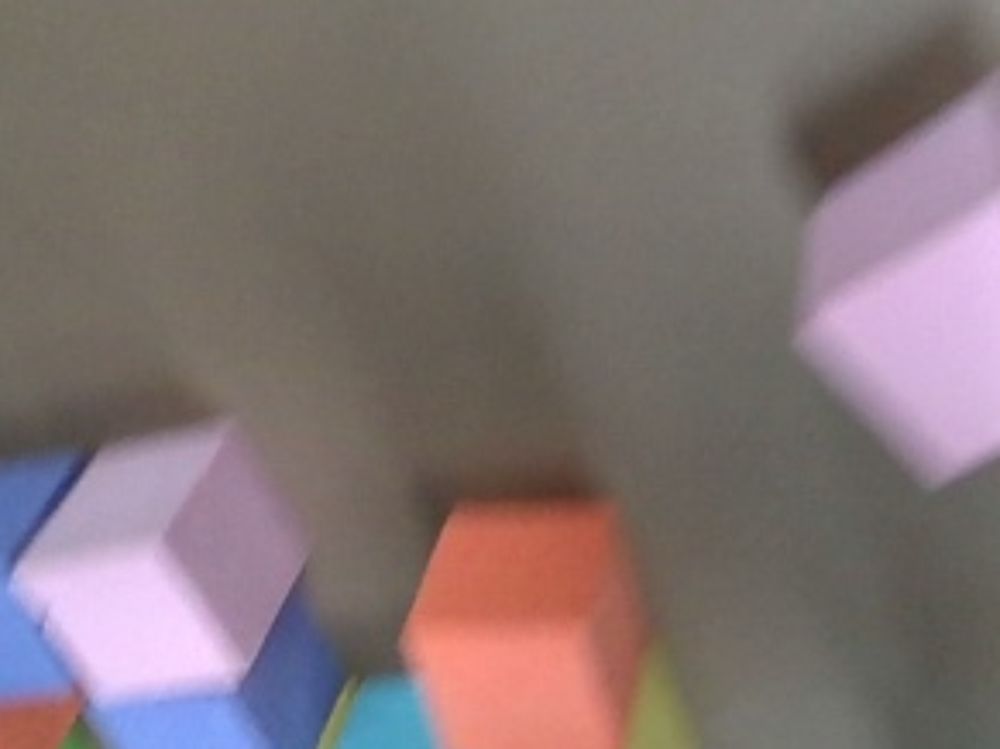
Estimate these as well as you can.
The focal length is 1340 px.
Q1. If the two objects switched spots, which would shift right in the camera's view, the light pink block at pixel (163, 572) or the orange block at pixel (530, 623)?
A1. the light pink block

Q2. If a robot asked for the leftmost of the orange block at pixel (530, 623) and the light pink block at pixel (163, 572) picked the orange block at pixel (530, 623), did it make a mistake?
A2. yes

